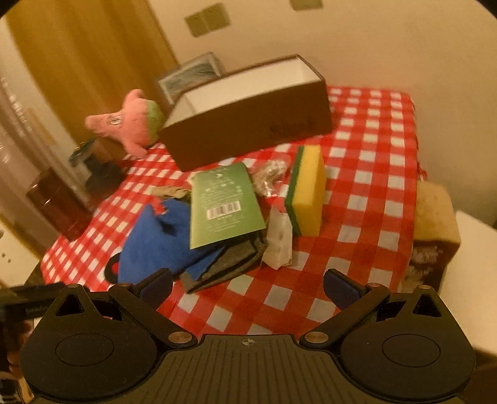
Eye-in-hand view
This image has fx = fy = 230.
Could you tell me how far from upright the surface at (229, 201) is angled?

81°

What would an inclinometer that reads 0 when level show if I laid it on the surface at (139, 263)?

35°

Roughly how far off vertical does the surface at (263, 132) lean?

1°

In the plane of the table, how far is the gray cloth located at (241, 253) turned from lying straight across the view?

21°

